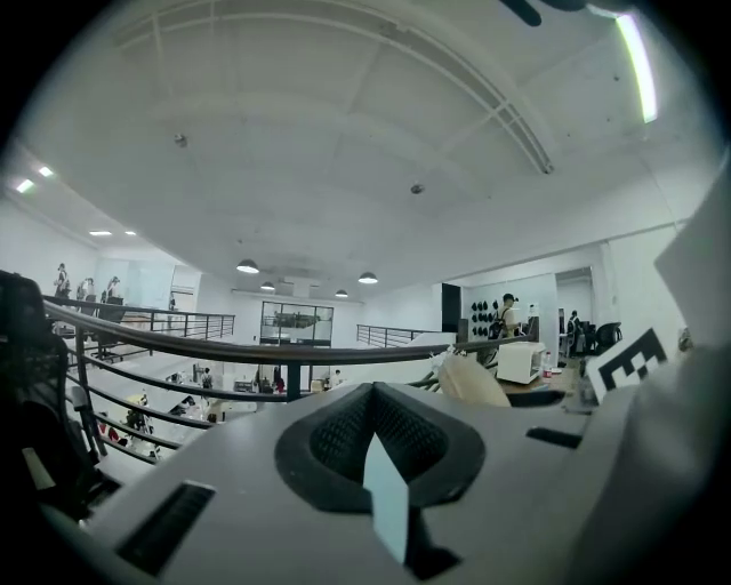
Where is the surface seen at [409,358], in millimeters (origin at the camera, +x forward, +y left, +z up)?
(939, -240, -370)

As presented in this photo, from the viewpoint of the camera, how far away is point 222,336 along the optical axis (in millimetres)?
4913

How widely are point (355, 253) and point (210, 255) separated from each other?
4733mm

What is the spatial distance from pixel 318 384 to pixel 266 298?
12.407ft

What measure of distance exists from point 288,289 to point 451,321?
5.746 meters

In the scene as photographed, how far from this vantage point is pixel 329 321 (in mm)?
6682

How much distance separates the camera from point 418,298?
4981 mm

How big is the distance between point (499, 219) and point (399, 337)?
4150 millimetres

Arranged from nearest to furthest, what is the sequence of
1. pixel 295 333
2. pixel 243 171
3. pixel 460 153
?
pixel 460 153 < pixel 243 171 < pixel 295 333

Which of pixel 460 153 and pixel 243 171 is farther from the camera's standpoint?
pixel 243 171

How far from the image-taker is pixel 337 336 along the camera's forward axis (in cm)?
658.1

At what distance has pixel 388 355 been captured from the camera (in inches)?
35.42

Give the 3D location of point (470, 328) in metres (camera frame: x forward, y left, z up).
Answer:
(4.765, -3.128, -1.062)

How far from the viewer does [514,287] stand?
3.631 m

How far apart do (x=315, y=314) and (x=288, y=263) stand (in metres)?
2.197

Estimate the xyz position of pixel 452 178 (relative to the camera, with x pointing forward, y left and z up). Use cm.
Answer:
(242.6, -144.3, 194.9)

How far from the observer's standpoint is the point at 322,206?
330.6cm

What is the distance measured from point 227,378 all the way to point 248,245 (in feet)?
17.780

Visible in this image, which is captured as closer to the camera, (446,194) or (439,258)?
(446,194)

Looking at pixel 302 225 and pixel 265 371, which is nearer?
pixel 302 225

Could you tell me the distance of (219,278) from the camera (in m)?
5.034

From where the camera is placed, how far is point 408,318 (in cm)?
525.8

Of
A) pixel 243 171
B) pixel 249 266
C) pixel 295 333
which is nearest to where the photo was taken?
pixel 243 171
